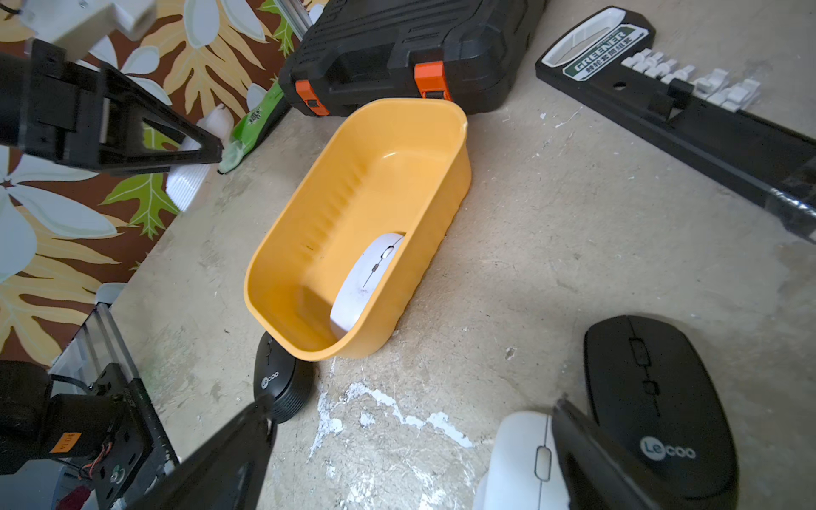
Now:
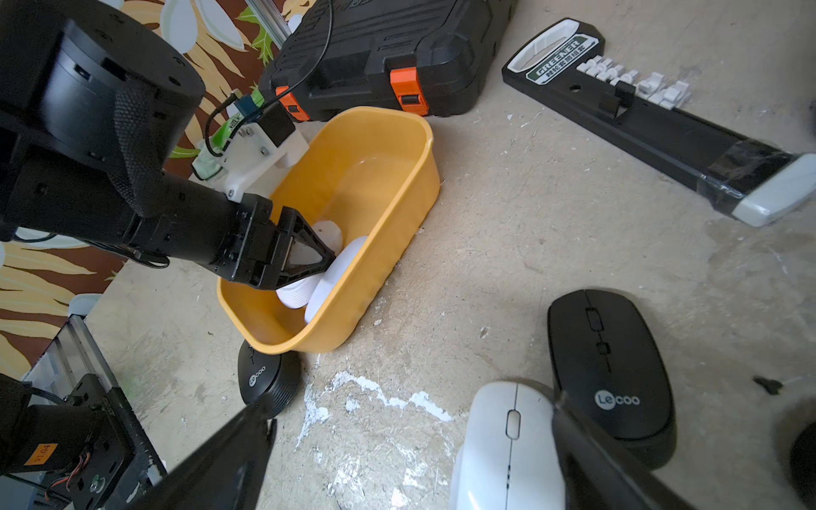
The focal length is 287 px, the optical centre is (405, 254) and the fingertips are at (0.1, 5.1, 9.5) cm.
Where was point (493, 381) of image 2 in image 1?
[521, 410]
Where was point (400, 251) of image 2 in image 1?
[428, 258]
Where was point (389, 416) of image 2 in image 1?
[405, 435]
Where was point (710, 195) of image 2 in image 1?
[783, 213]
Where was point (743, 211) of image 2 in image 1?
out of view
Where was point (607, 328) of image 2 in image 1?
[655, 363]
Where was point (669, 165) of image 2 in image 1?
[731, 176]
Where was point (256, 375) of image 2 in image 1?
[269, 378]
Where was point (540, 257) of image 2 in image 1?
[575, 274]
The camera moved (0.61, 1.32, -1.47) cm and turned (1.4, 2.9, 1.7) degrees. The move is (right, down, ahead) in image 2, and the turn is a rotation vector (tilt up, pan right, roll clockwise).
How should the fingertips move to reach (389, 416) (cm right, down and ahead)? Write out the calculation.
Match in image 1: (405, 435)
Lens distortion: small
With the camera's turn undone = (405, 435) rotated by (-1.4, -2.9, -1.7) degrees = (396, 445)
Shift in y = 445 - 416 = 29 px
Pixels from centre = 445 - 254 = 191 px
Depth = (focal length * move down - pixels from centre * move ahead) / shift = (287 * 1.32 - 191 * (-1.47)) / 29 = (378.84 - (-280.77)) / 29 = 659.61 / 29 = 22.7 cm
Right of the camera ≈ -1.3 cm
Down from the camera ≈ 11.9 cm
Offset = (right, down, depth) - fingertips = (-1.3, 11.9, 22.7) - (0.1, 5.1, 9.5) = (-1.4, 6.8, 13.2) cm
Between the fingers? no
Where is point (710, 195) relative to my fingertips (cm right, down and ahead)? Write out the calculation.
Match in image 1: (783, 213)
Lens distortion: small
With the camera's turn undone = (783, 213) rotated by (-1.4, -2.9, -1.7) degrees = (743, 212)
Shift in x = 743 - 710 = 33 px
Pixels from centre = 743 - 405 = 338 px
Depth = (focal length * move right - pixels from centre * move ahead) / shift = (287 * 0.61 - 338 * (-1.47)) / 33 = (175.07 - (-496.86)) / 33 = 671.93 / 33 = 20.4 cm
Right of the camera ≈ 21.8 cm
Down from the camera ≈ -3.9 cm
Offset = (right, down, depth) - fingertips = (21.8, -3.9, 20.4) - (0.1, 5.1, 9.5) = (21.7, -9.0, 10.9) cm
Between the fingers? no
